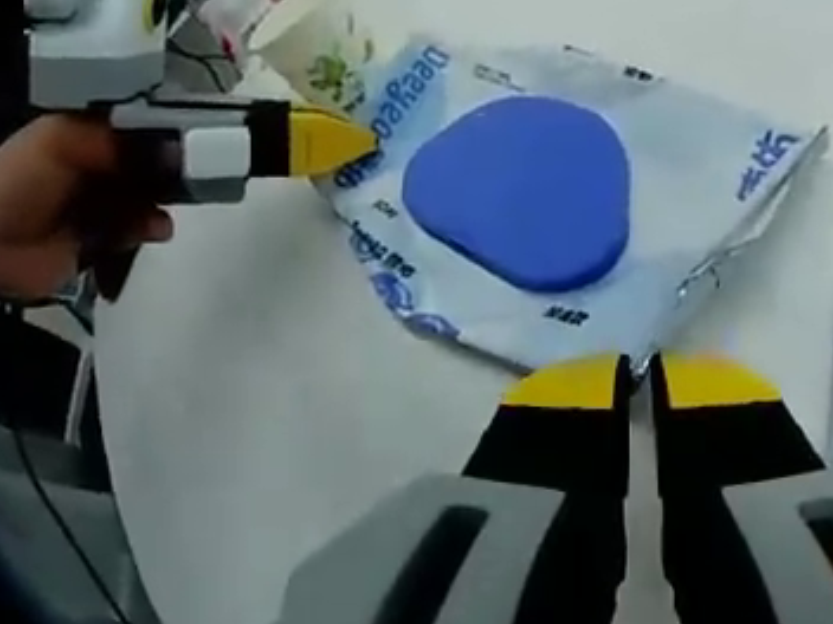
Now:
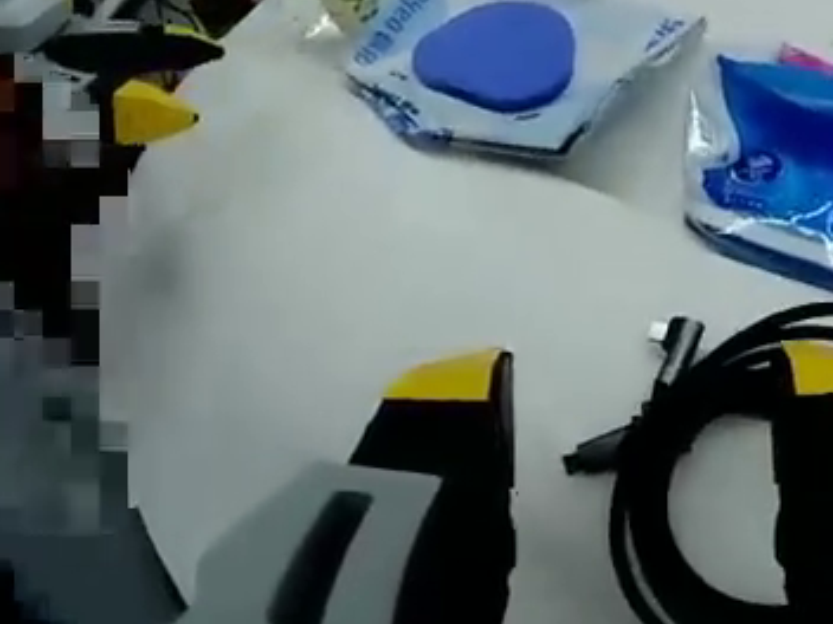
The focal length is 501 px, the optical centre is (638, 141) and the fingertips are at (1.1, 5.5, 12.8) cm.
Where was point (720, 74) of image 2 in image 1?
out of view
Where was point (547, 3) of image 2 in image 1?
[585, 101]
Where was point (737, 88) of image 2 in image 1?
out of view
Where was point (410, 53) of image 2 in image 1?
[401, 174]
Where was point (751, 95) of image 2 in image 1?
out of view
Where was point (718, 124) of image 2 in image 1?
out of view
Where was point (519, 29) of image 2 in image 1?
[547, 145]
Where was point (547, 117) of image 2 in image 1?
[600, 316]
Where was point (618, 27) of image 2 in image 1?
[693, 145]
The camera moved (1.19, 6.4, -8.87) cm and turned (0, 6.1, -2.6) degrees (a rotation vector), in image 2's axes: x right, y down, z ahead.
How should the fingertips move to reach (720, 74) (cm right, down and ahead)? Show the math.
In image 1: out of view, so can't triangulate
Estimated depth ≈ 19.0 cm
Right of the camera = (x - centre x) × depth / focal length = (720 - 638) × 19.0 / 501 = 3.1 cm
Down from the camera = (y - centre y) × depth / focal length = (74 - 141) × 19.0 / 501 = -2.5 cm
From the fingertips = (right, down, depth) - fingertips = (3.1, -2.5, 19.0) - (1.1, 5.5, 12.8) = (2.0, -8.0, 6.2) cm
Between the fingers? no
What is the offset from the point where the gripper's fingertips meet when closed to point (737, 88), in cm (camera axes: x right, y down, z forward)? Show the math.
In image 1: out of view, so can't triangulate
Estimated depth ≈ 18.7 cm
Right of the camera = (x - centre x) × depth / focal length = (737 - 638) × 18.7 / 501 = 3.7 cm
Down from the camera = (y - centre y) × depth / focal length = (88 - 141) × 18.7 / 501 = -2.0 cm
From the fingertips = (right, down, depth) - fingertips = (3.7, -2.0, 18.7) - (1.1, 5.5, 12.8) = (2.6, -7.5, 5.9) cm
Between the fingers? no
